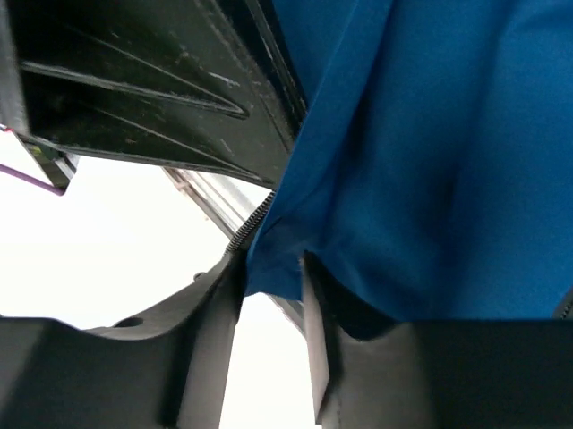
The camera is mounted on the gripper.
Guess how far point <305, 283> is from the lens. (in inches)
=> 4.5 in
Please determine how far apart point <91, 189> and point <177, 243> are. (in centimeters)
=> 10.6 cm
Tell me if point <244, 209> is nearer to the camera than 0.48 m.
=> yes
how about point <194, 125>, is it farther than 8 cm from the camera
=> yes
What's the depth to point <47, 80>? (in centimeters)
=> 8.3 cm
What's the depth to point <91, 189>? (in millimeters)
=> 299 mm
